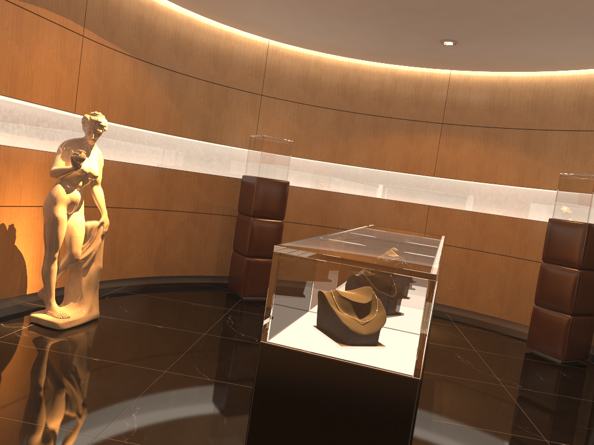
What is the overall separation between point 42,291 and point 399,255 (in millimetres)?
3494

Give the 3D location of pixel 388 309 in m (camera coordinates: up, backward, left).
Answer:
(-0.31, -1.83, -0.33)

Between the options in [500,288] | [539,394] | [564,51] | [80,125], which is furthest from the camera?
[500,288]

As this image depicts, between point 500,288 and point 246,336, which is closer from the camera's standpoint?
point 246,336

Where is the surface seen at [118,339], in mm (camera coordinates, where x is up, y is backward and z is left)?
(-965, -4247, 1473)

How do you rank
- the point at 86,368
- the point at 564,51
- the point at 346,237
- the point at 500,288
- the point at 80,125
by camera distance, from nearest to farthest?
the point at 346,237 < the point at 86,368 < the point at 80,125 < the point at 564,51 < the point at 500,288

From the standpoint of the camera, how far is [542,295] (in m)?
5.62

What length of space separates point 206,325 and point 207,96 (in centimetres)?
301

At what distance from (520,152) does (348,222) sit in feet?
8.08

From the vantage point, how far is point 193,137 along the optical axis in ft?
21.1

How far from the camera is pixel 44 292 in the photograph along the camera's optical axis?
4.44m

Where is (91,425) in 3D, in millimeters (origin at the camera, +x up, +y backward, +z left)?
(-1114, -2827, 1130)

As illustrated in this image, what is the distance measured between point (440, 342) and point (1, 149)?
4.63 m

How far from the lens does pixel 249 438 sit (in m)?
1.99

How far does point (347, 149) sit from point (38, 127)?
13.4ft

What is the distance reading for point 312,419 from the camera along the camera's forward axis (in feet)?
6.27

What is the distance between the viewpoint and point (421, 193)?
7.26 m

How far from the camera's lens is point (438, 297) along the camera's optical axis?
23.6 ft

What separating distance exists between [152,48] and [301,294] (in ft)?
15.7

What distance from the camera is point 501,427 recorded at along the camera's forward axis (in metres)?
3.57

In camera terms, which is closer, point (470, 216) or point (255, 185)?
point (255, 185)

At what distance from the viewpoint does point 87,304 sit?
4.56m

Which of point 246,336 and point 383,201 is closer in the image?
point 246,336
